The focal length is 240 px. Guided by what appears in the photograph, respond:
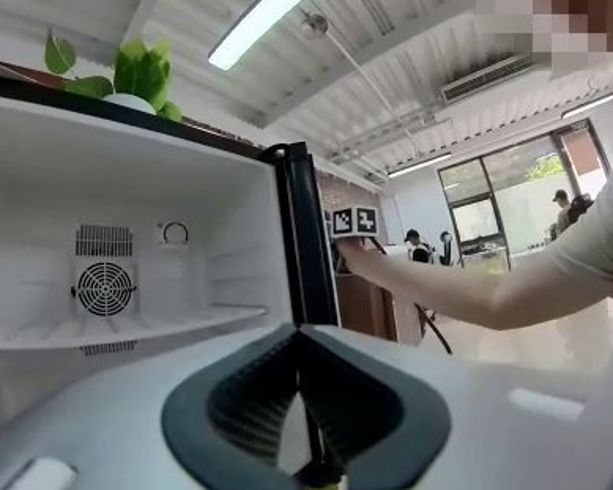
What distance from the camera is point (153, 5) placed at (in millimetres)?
881

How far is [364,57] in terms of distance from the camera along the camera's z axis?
176.8 cm

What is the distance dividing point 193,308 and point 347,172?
12.813ft

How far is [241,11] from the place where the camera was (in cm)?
124.2

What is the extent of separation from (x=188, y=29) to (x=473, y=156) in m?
4.734

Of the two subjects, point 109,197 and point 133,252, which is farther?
point 133,252

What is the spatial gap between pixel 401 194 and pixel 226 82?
3618mm

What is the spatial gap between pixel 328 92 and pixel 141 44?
91.06 inches

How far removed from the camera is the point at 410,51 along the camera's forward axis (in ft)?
5.961

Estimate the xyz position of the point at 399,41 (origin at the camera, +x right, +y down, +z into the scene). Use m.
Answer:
(0.845, -1.717, 1.559)

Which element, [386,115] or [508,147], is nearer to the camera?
[386,115]

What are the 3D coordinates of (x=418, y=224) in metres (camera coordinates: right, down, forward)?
(2.071, -0.342, 4.231)

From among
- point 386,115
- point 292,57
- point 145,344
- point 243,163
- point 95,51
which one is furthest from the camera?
point 386,115

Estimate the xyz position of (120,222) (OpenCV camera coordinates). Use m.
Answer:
(-0.298, -0.027, 0.320)

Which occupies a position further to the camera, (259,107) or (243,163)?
(259,107)

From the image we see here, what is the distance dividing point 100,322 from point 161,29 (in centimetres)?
214.9

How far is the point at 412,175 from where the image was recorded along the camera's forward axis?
4.232 meters

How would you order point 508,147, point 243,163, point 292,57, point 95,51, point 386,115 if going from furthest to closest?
point 508,147 > point 386,115 > point 292,57 > point 95,51 > point 243,163

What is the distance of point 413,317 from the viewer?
1.969m

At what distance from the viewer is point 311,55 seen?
181.9 cm

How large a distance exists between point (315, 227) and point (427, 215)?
175.01 inches

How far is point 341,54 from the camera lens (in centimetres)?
184.4

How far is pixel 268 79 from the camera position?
2042mm
